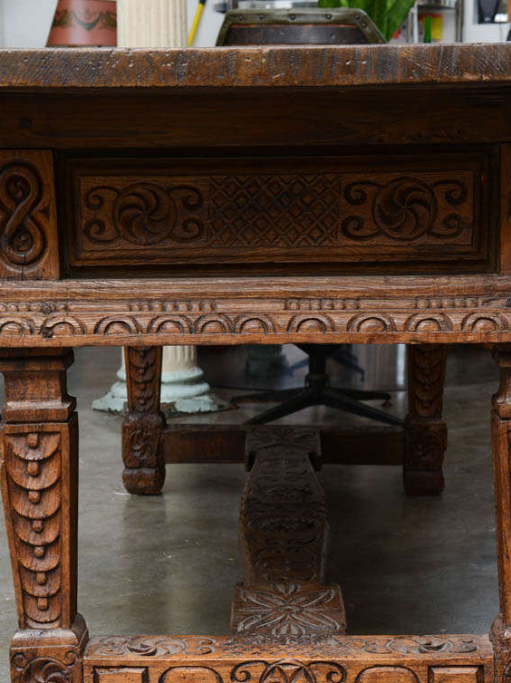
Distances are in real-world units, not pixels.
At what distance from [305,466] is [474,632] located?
596 mm

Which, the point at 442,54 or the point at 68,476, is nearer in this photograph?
the point at 442,54

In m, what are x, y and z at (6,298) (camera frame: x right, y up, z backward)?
(-0.32, 0.05, -1.55)

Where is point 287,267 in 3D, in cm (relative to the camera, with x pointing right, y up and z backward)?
(4, 10, -158)

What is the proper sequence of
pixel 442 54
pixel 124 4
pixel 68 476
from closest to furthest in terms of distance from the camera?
pixel 442 54, pixel 68 476, pixel 124 4

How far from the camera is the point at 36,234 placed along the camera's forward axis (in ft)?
5.10

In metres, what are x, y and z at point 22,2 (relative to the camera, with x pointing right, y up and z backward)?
(-1.16, 1.69, -6.17)

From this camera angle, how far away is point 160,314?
1.54 metres

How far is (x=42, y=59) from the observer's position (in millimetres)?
1398

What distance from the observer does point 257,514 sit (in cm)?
221

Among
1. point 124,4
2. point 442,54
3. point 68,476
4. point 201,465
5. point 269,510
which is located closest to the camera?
point 442,54

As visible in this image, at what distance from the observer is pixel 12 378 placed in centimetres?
160

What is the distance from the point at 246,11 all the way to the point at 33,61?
55 cm

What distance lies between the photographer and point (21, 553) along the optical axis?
165cm

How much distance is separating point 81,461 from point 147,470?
0.40 metres

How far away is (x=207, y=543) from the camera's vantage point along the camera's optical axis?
8.80 ft

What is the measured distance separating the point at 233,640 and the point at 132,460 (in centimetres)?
147

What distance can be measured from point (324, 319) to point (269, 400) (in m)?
2.73

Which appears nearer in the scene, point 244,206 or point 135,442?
point 244,206

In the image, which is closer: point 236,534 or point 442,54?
point 442,54

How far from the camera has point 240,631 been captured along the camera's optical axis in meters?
1.72

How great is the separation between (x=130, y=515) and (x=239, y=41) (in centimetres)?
144

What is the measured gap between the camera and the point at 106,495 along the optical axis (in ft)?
10.2
